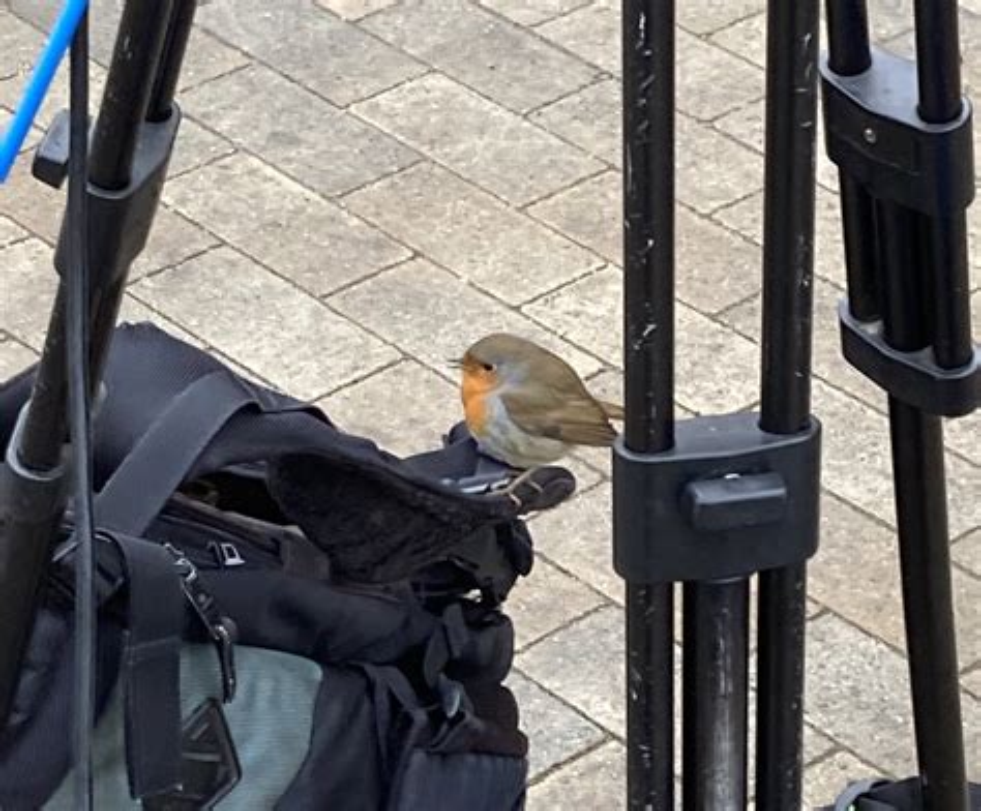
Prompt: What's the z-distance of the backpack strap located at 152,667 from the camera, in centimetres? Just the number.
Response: 231.5

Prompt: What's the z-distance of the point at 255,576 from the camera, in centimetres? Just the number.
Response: 242.3

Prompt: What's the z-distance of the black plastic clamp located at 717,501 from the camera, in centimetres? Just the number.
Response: 200.6

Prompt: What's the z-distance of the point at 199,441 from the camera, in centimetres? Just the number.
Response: 236.1

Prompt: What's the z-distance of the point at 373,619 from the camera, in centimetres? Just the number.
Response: 244.2

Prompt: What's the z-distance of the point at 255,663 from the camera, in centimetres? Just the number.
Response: 242.7

